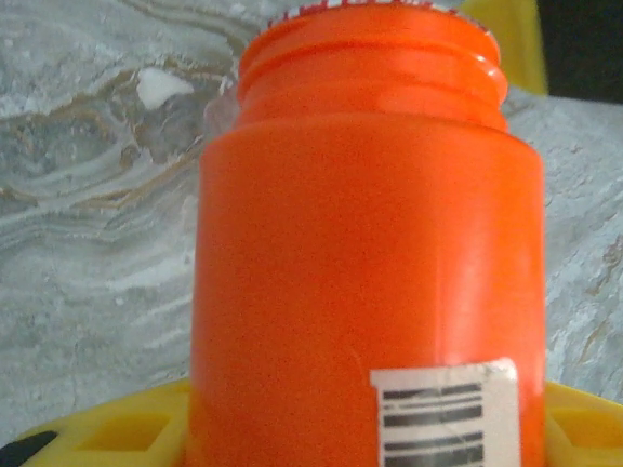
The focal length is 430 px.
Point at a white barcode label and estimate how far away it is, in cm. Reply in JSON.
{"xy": [448, 417], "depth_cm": 5.0}
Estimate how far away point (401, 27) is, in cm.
5.7
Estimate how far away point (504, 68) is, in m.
0.126
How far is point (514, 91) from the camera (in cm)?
25.8
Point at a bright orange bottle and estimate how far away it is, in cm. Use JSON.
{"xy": [371, 231], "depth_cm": 5.1}
